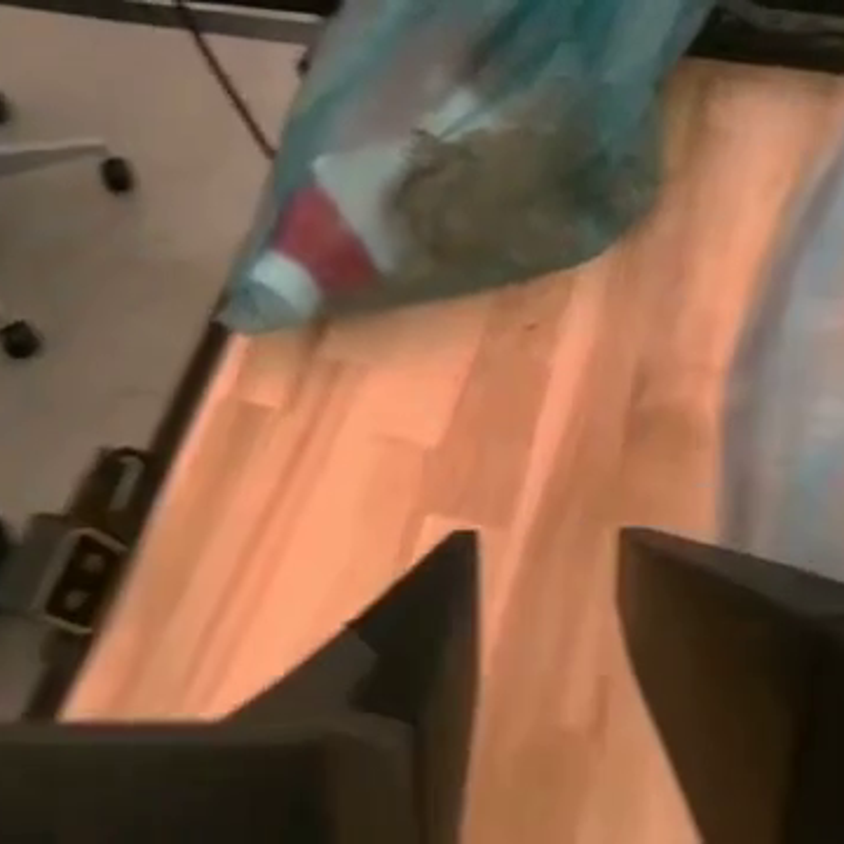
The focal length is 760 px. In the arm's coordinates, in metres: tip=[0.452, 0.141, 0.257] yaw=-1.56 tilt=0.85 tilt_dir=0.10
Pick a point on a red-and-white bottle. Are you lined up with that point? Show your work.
Red-and-white bottle: pixel (320, 244)
Spot straight below the gripper: (552, 737)
Gap right in the picture ~ -0.110 m
Gap up in the picture ~ 0.230 m
Picture right, in the arm's axes = (cos(yaw), sin(yaw)) = (cos(-1.56), sin(-1.56)) = (0.011, -1.000)
Picture up, in the arm's axes = (-sin(yaw), cos(yaw)) = (1.000, 0.011)
Move = gap right * picture right + gap up * picture up = -0.110 * (0.011, -1.000) + 0.230 * (1.000, 0.011) = (0.229, 0.113) m
New position = tip + move = (0.452, 0.141) + (0.229, 0.113) = (0.681, 0.254) m
Length of the move = sqrt(0.229**2 + 0.113**2) = 0.255 m
Lined up (within 0.02 m)? 0.255 >= 0.02, so no
